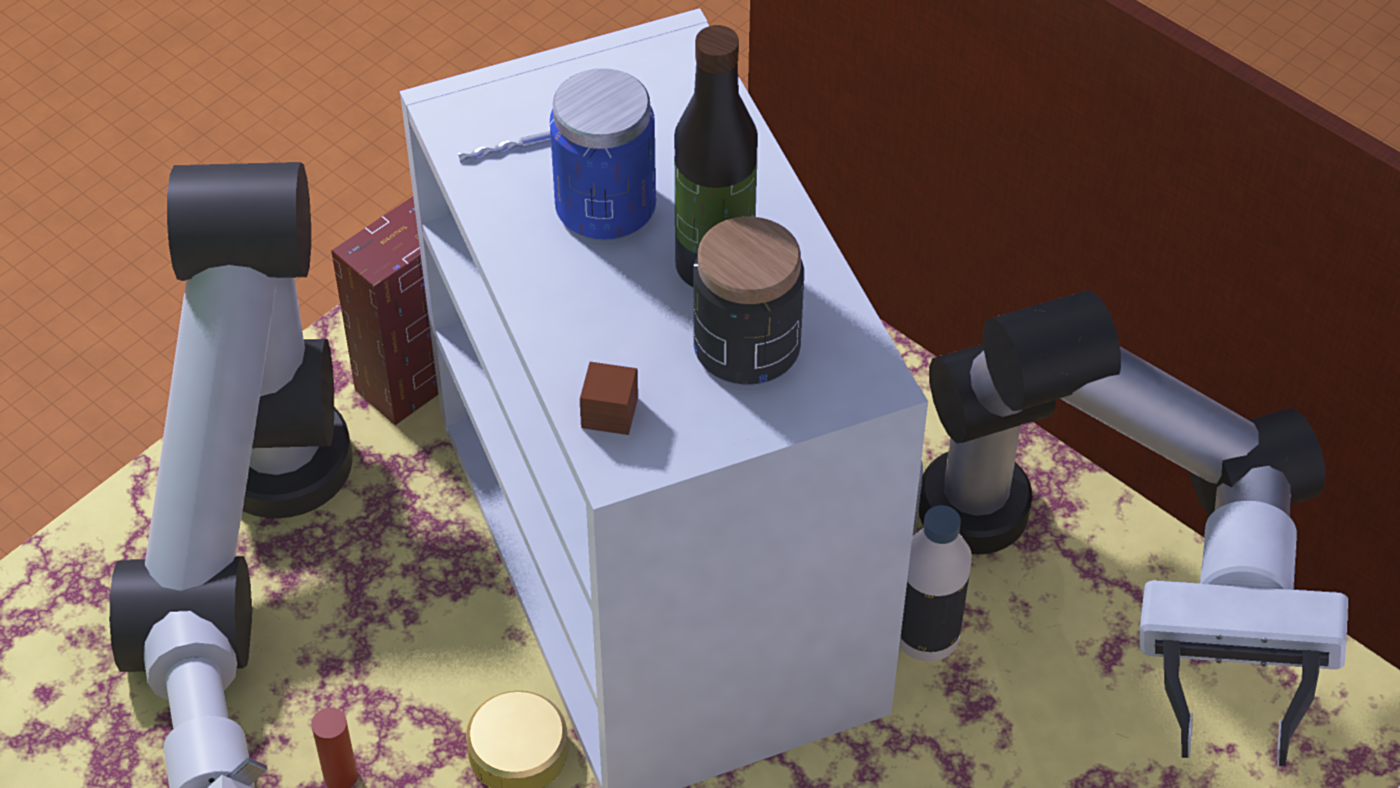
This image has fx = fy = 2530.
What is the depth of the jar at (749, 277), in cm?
184.8
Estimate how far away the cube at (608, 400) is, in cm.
180.2
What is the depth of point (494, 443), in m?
2.157
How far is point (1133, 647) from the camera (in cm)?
221.6
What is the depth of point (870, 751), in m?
2.151
